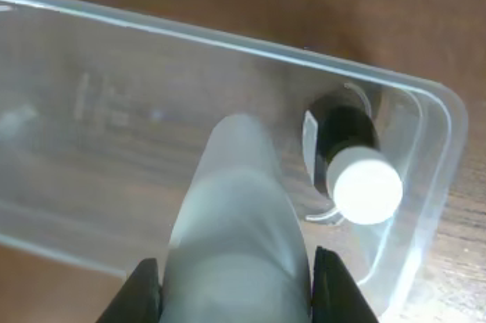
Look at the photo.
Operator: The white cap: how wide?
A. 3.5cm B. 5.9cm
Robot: A
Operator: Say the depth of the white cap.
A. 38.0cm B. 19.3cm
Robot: B
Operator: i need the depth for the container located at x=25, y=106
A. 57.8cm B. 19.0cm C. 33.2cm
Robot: C
